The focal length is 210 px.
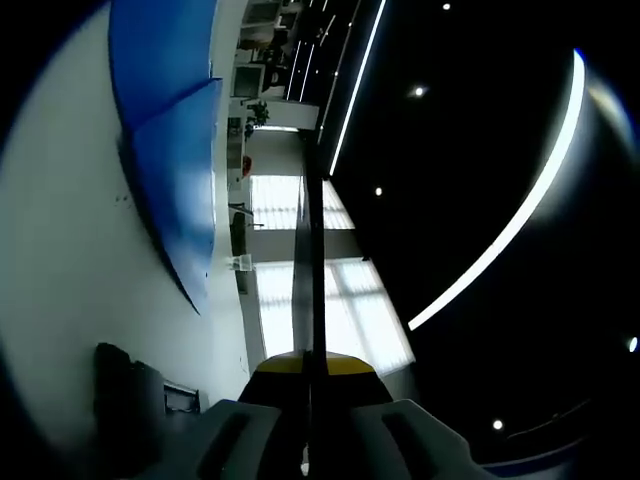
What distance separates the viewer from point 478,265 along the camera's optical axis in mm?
1394

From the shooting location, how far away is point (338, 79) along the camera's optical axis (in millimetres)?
4028

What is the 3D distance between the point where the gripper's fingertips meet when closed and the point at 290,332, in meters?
2.359

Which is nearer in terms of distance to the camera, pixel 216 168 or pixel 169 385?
pixel 169 385

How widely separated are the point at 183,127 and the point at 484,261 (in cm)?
191.6

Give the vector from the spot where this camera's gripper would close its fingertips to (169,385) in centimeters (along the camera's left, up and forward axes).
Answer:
(12.9, -6.6, 0.1)

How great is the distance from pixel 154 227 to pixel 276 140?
7.563 meters

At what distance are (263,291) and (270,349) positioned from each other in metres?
0.783

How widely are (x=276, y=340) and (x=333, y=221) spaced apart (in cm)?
249.2

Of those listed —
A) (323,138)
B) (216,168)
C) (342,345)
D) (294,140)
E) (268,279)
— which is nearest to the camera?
(216,168)

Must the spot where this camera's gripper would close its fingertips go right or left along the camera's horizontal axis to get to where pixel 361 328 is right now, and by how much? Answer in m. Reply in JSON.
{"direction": "right", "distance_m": 0.550}

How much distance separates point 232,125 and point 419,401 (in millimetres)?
4701

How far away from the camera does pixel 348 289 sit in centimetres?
290.7

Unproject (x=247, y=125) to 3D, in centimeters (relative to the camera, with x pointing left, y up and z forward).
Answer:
(115.1, 210.3, 285.5)

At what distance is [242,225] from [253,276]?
76.5cm

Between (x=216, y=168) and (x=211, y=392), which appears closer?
(x=211, y=392)

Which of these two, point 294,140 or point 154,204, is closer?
point 154,204

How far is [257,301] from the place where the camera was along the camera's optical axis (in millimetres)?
2489

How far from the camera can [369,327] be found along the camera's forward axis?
99.75 inches

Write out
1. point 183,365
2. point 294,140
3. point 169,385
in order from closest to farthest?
point 169,385 < point 183,365 < point 294,140

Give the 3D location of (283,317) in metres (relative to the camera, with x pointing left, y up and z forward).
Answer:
(0.410, -0.754, 2.418)

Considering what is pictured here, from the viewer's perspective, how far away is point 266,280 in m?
2.739

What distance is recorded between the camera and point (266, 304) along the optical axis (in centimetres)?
249.2

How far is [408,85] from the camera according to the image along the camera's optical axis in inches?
89.82

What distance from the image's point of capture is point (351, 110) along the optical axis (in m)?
3.482

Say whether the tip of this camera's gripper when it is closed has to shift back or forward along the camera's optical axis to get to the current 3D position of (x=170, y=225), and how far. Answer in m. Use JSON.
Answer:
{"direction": "forward", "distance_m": 0.057}

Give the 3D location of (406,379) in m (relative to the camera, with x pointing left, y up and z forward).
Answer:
(-1.078, -1.524, 2.078)
